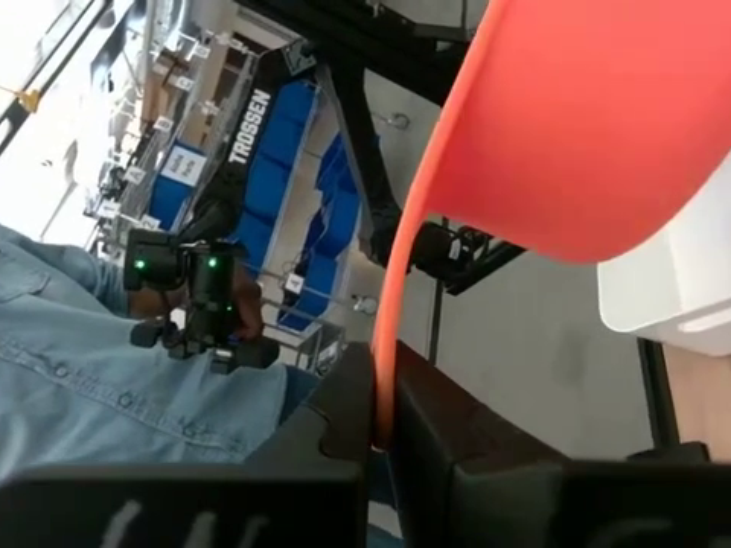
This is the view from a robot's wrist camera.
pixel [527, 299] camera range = 197.0 cm.
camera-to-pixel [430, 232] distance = 66.5 cm.
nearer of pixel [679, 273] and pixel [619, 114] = Pixel [619, 114].
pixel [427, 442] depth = 6.8 cm.
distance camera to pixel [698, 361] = 37.8 cm.
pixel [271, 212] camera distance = 325.3 cm.
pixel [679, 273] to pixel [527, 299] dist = 159.7 cm.
